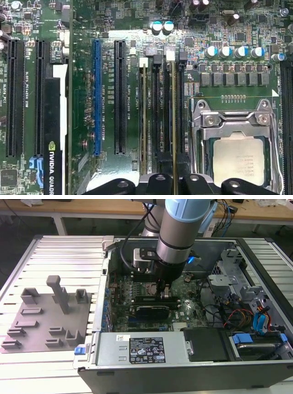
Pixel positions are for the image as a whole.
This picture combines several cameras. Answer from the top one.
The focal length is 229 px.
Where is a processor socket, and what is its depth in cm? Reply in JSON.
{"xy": [237, 147], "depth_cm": 18.7}
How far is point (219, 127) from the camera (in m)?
0.187
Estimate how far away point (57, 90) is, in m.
0.117
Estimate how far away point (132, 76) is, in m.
0.189
